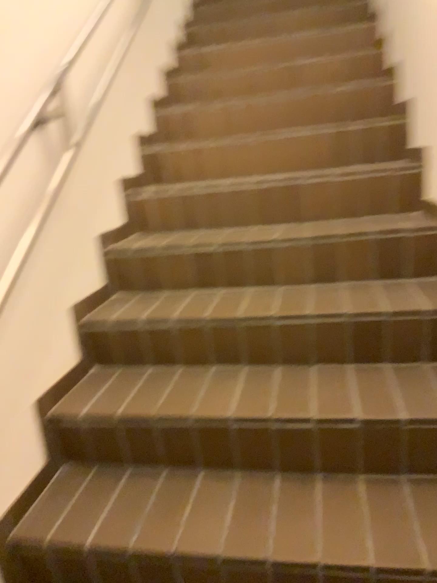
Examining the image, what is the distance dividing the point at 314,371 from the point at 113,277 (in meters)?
0.82

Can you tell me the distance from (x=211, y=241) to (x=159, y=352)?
17.8 inches

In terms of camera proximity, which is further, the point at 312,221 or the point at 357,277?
the point at 312,221

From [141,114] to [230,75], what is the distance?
71 cm

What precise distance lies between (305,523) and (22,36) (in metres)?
1.45

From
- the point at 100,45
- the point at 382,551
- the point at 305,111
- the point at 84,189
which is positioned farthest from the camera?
the point at 305,111

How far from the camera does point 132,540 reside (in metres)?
1.12

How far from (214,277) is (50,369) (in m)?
0.65

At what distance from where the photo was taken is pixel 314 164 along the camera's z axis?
2.06 m

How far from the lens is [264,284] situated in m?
1.74

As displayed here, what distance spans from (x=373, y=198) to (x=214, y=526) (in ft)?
4.23

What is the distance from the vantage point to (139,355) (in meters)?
1.61

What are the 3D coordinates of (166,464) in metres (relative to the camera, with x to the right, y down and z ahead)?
(-0.14, 0.50, 1.36)

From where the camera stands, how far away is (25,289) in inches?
51.1

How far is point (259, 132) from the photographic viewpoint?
7.23 feet

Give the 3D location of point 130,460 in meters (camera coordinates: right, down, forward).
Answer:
(-0.25, 0.49, 1.38)

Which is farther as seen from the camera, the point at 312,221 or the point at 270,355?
the point at 312,221

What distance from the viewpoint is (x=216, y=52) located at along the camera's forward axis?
2881mm

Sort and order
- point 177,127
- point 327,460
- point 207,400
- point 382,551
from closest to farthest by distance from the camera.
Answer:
point 382,551 → point 327,460 → point 207,400 → point 177,127

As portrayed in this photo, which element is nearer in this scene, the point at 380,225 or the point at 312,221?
the point at 380,225

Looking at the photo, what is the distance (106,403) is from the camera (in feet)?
4.70

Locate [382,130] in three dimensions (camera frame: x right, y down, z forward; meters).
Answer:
(0.69, -0.65, 2.05)

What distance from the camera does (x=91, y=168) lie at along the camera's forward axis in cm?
172
